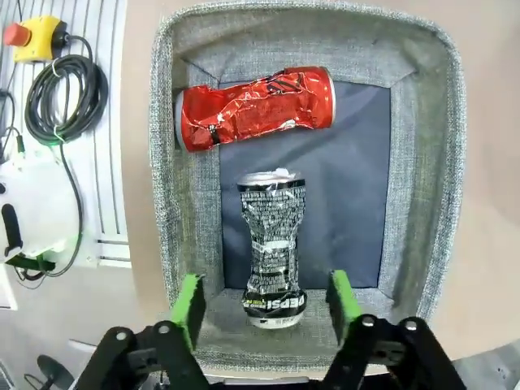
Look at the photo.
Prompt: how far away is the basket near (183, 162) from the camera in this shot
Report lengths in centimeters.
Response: 24.6 cm.

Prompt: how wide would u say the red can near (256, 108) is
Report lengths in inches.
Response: 1.7 in.

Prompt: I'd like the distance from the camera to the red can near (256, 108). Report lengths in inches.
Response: 8.5 in.

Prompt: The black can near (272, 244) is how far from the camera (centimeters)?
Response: 23.0 cm.

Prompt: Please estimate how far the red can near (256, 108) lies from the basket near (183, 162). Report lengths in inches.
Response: 3.1 in.

